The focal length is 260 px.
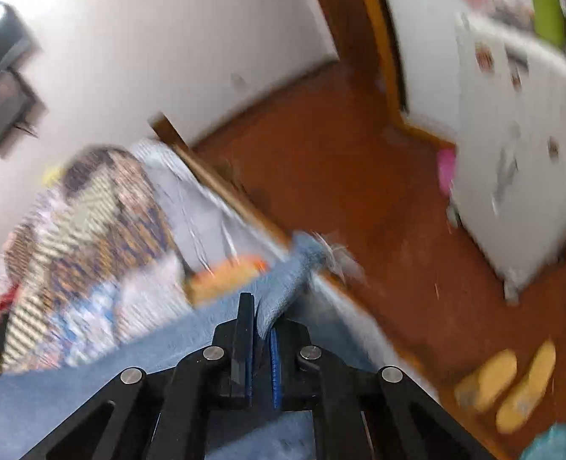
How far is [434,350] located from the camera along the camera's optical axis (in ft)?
1.80

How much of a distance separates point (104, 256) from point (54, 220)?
16.22 inches

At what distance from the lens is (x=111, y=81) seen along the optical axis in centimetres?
103.7

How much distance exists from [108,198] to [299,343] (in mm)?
519

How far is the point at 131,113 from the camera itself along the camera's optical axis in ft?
3.98

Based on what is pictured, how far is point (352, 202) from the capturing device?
0.92m

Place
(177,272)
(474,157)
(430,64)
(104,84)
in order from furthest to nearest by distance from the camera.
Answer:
(104,84)
(430,64)
(474,157)
(177,272)

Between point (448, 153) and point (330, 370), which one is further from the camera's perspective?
point (448, 153)

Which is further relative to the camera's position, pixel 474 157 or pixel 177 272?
pixel 474 157

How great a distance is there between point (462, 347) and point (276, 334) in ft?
2.29

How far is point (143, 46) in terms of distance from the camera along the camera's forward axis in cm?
103.6

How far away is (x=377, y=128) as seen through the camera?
3.660ft

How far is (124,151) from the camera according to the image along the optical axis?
53.9cm

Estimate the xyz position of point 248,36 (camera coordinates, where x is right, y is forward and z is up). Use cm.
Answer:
(-18.8, 136.3, 127.0)

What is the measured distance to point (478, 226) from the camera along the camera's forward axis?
1.944ft

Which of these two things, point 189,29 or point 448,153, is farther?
point 189,29

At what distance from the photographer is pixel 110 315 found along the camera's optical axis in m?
0.29

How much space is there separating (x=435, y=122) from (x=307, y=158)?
23.72 inches

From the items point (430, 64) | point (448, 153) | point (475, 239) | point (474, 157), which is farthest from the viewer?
point (448, 153)

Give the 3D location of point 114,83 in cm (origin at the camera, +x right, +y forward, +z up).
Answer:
(-90.3, 105.3, 82.7)

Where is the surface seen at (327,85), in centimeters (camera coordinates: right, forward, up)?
(31.3, 153.3, 95.2)

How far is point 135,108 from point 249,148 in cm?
72.4

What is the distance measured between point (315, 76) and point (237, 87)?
23.00 inches
